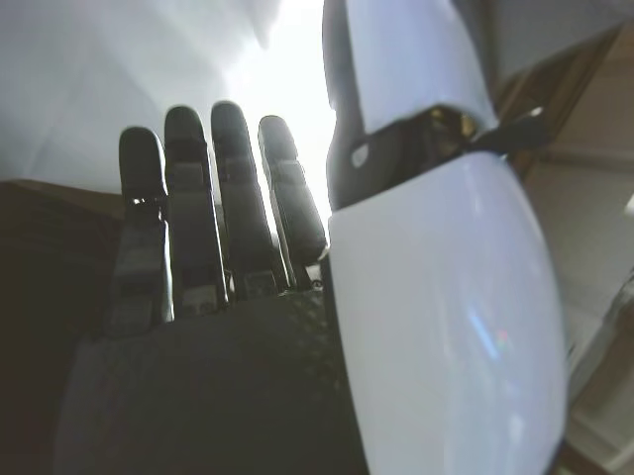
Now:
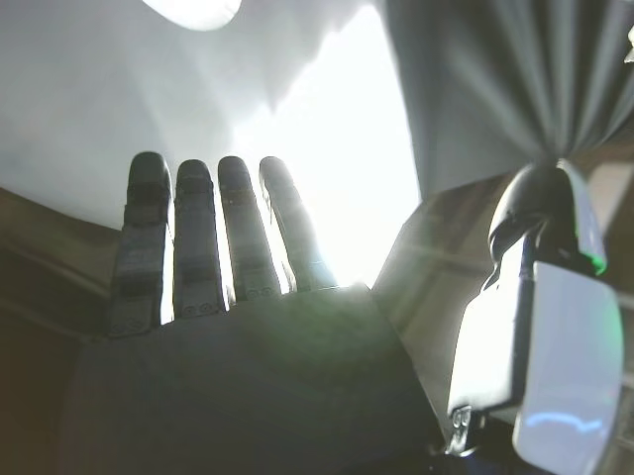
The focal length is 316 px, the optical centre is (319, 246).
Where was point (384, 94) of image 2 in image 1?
out of view
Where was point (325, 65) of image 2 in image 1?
out of view
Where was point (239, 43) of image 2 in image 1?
out of view
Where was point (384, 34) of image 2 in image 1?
out of view
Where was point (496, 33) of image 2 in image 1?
out of view
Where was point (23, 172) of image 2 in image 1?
[73, 177]
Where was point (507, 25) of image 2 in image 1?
out of view
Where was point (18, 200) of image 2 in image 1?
[78, 199]
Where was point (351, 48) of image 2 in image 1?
out of view
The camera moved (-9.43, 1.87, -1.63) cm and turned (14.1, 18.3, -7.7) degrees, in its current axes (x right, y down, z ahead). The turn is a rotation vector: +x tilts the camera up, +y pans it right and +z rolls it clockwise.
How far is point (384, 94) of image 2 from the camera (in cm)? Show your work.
Match in image 1: out of view, so can't triangulate
Estimated depth ≈ 51.0 cm
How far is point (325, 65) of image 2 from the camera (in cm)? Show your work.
Match in image 1: out of view, so can't triangulate
Estimated depth ≈ 41.3 cm
